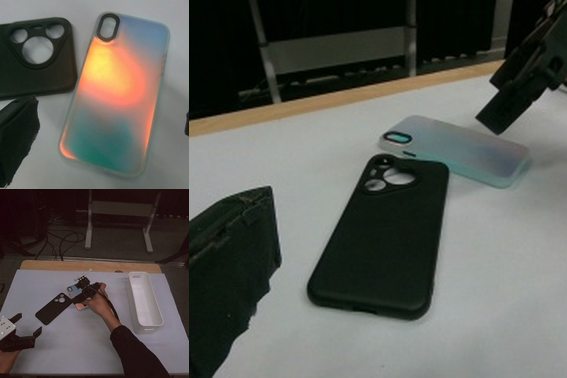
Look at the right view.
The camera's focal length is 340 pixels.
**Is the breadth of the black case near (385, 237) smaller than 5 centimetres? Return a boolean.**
False

